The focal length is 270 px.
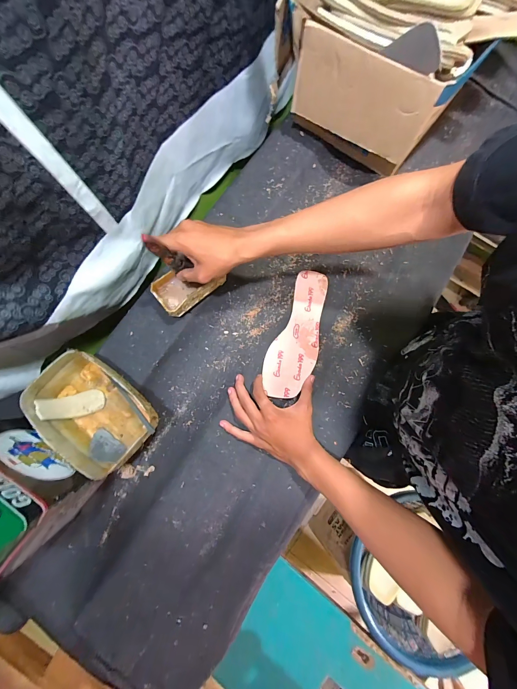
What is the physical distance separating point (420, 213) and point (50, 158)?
0.518 metres

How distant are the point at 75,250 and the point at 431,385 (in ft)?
2.136

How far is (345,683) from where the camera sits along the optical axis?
0.657 metres

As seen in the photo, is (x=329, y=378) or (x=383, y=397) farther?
(x=329, y=378)

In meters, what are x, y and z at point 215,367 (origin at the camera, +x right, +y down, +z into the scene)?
(-0.082, 0.043, 0.508)

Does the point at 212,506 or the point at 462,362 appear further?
the point at 212,506

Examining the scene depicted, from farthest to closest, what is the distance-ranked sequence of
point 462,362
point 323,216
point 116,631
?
1. point 116,631
2. point 323,216
3. point 462,362

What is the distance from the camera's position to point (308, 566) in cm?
122.1

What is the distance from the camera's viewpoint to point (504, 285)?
0.239m

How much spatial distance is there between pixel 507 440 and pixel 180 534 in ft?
1.505

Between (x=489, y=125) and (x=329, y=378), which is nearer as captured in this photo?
(x=329, y=378)

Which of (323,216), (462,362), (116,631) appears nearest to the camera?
(462,362)

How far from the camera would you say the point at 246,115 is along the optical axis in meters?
0.763

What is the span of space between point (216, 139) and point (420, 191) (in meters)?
0.653

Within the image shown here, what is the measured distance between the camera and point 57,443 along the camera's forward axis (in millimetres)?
397

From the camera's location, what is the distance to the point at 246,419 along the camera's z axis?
0.440 meters

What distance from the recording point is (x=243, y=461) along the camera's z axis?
1.508 ft

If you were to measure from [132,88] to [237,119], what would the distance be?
35.4 cm

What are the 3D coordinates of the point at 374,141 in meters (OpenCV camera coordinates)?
(0.210, -0.368, 0.487)

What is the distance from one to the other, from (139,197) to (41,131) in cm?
24.1

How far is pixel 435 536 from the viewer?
30.1cm

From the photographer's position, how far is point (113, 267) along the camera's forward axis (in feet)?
2.074

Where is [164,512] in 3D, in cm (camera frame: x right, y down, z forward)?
(-15.6, 28.0, 44.6)
